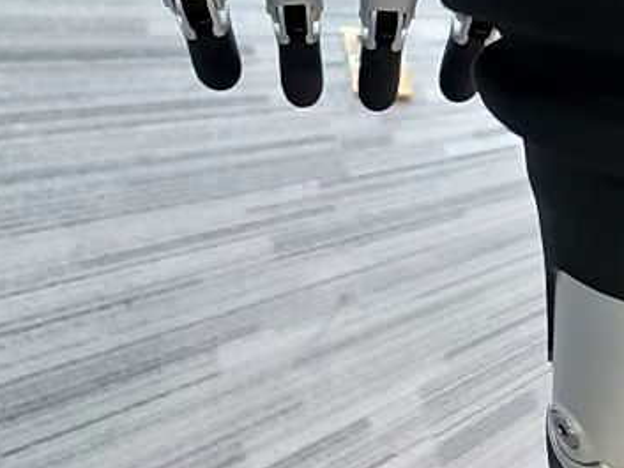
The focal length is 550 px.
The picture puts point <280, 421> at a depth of 65.2 cm.
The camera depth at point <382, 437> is 71.3 cm.
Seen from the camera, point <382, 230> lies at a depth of 77.1 cm.
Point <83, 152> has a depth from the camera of 60.4 cm.
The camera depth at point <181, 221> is 63.8 cm.
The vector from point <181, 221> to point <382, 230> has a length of 28.3 cm.
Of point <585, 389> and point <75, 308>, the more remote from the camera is point <75, 308>.
